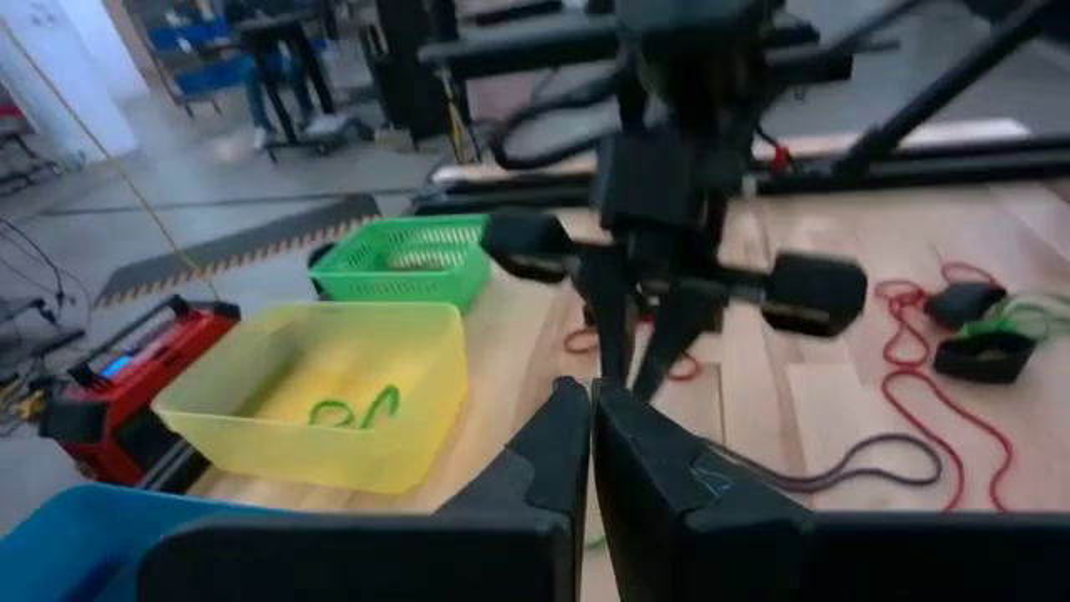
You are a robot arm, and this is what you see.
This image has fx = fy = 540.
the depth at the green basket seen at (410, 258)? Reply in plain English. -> I'd say 22.9 in.
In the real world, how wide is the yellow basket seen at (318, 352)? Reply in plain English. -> Close to 8.0 in.
